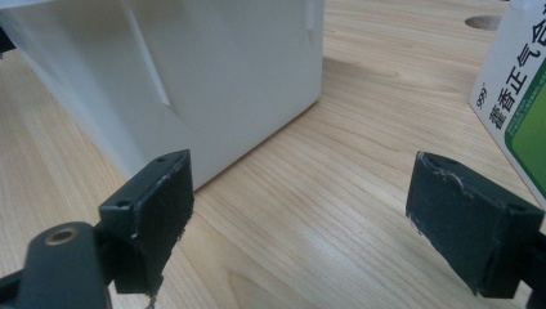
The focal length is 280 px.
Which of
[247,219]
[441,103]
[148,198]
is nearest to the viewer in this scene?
[148,198]

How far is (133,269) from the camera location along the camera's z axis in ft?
0.216

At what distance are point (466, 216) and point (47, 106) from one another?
0.363 m

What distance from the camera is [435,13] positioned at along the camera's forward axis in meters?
0.357

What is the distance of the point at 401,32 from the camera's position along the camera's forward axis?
1.066 feet

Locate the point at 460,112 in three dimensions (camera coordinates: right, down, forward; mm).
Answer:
(140, -31, 207)

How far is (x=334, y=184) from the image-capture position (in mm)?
170

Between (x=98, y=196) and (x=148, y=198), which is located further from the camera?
(x=98, y=196)

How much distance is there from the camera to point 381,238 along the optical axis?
0.141m

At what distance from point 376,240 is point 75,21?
0.155 m

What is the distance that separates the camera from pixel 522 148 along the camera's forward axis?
0.513 feet

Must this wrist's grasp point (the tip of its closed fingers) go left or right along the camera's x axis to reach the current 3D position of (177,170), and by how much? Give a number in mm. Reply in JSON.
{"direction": "left", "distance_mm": 37}

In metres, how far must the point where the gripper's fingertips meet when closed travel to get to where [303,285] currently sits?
0.057

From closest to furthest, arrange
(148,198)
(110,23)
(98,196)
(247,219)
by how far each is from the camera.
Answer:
(148,198), (110,23), (247,219), (98,196)

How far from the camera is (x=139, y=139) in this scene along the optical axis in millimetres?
130

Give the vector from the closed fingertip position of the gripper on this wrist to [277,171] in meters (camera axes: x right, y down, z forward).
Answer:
(-0.006, 0.005, 0.071)

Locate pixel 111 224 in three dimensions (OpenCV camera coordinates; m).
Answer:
(-0.036, 0.016, 0.062)

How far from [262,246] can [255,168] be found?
58mm

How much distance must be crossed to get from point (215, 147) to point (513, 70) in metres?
0.180

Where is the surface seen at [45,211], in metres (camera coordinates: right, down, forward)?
(-0.147, 0.037, 0.180)

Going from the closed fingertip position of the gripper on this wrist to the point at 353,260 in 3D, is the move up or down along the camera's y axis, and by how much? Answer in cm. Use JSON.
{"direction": "down", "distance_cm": 4.5}

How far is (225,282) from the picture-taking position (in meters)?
0.134

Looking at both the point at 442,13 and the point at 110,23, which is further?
the point at 442,13

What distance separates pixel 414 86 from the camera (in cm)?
23.8

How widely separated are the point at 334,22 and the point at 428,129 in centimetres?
23.8

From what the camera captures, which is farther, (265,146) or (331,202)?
(265,146)
